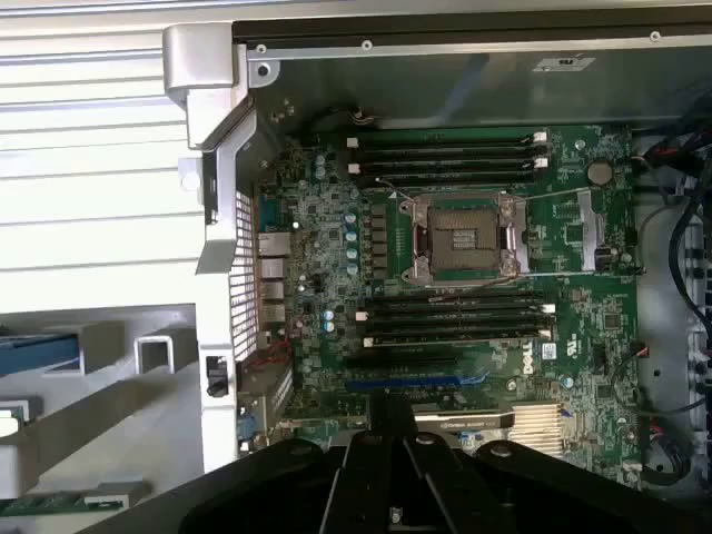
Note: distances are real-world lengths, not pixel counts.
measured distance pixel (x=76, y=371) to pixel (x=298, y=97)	268 mm
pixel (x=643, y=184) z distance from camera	362 mm
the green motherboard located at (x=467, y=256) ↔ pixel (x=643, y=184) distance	161 mm
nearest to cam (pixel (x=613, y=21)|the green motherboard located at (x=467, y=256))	pixel (x=613, y=21)
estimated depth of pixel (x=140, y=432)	374 mm
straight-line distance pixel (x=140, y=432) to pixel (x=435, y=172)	332 mm
